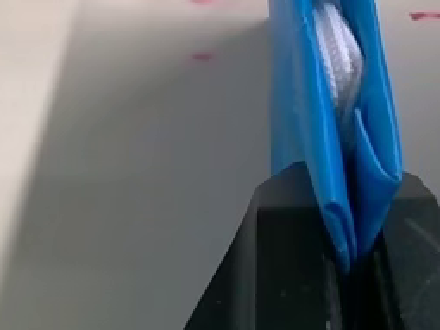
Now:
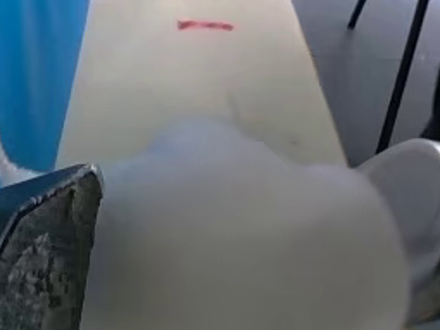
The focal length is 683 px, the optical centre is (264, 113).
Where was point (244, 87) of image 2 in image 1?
out of view
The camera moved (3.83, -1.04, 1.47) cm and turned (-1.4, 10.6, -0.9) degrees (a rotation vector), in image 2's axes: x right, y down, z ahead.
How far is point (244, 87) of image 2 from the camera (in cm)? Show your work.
Same point in image 1: out of view, so can't triangulate
Estimated depth ≈ 22.2 cm
